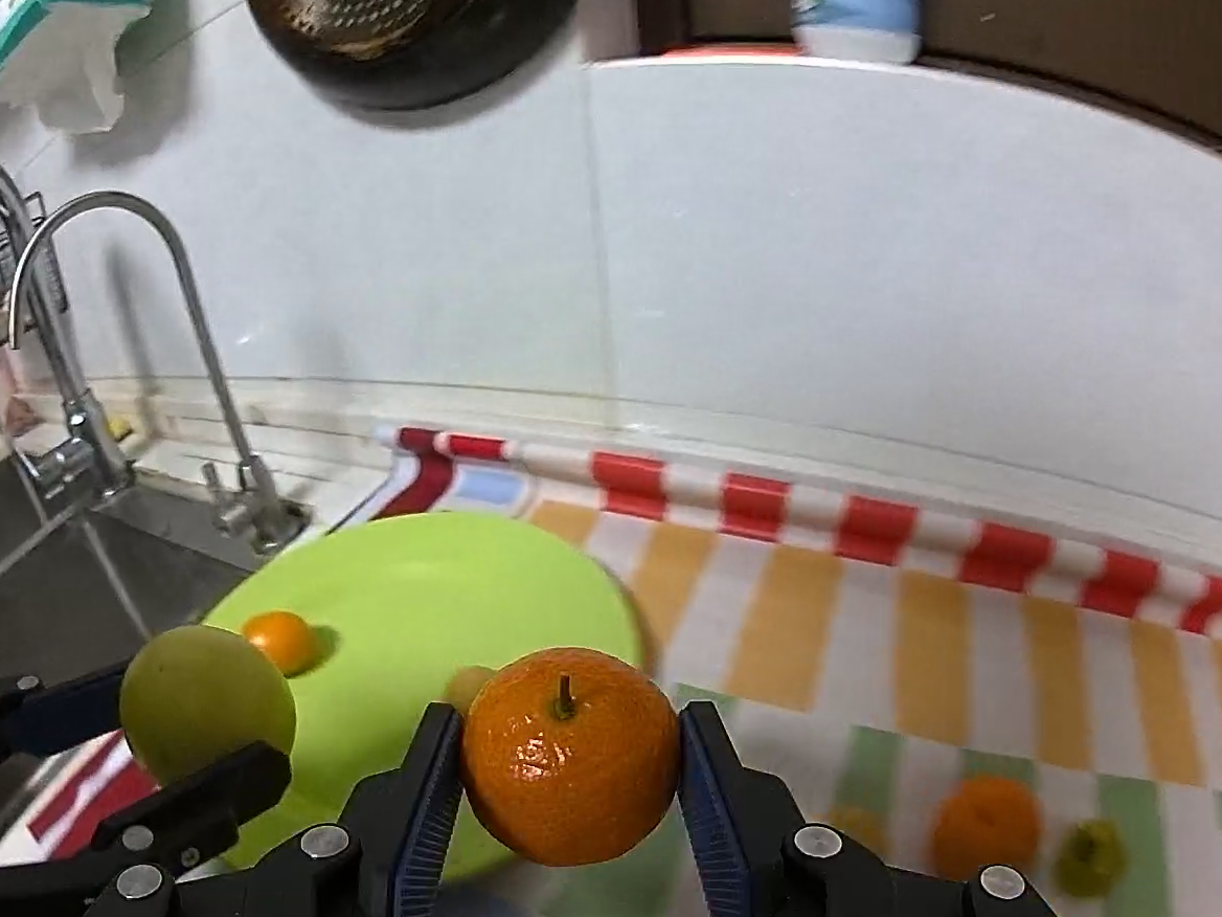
Q: Does the small orange fruit seen at (568, 743) fit in 0.07 m of space side to side?
A) Yes
B) No
A: A)
Q: Can you tell how far the lime green plate is from the camera?
A) 0.321 m
B) 1.155 m
C) 0.754 m
D) 0.492 m
A: A)
Q: As seen in the photo, which lies farther from the camera: the small orange fruit seen at (568, 743) or the big yellow fruit seen at (196, 696)?
A) the big yellow fruit
B) the small orange fruit
A: A)
Q: I'm wondering how far the small orange fruit seen at (568, 743) is from the lime green plate seen at (411, 598).
A) 0.123 m
B) 0.234 m
A: B)
